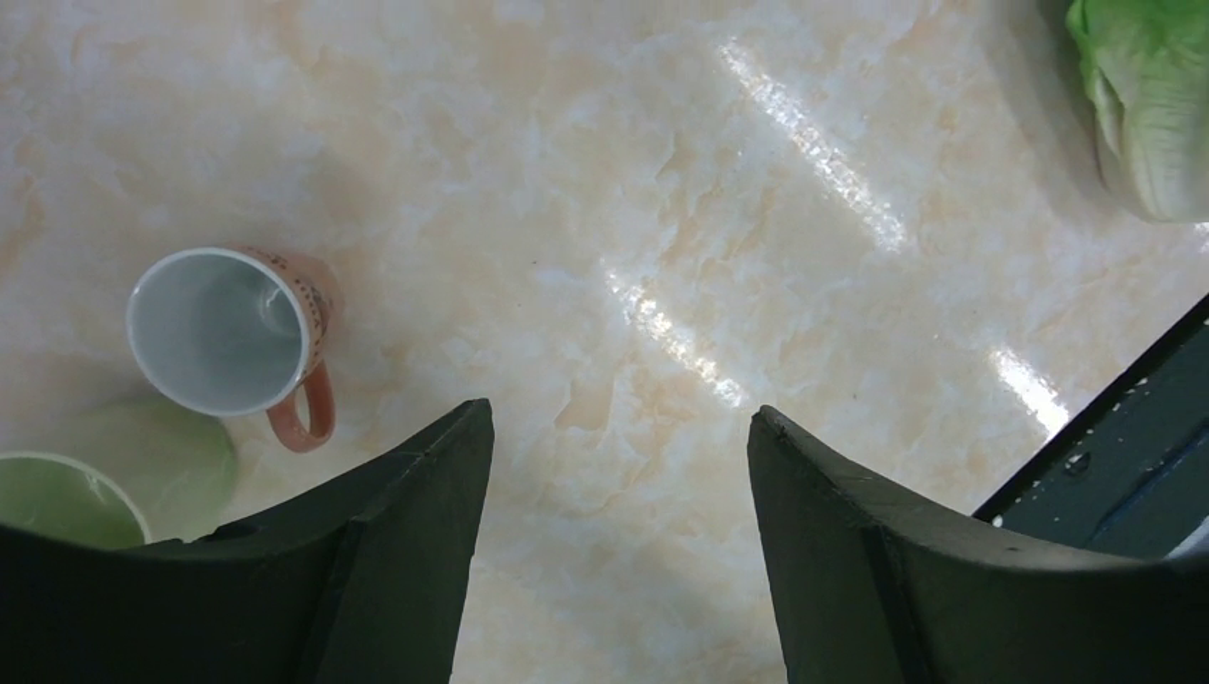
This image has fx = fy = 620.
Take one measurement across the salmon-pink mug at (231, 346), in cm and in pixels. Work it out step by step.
Physical size ≈ 7.0 cm
Opposite edges: (228, 414), (236, 245)
Size in pixels = √((236 − 228)² + (414 − 245)²) = 169 px
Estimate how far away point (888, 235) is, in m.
0.36
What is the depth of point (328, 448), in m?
0.35
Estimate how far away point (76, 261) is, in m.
0.31
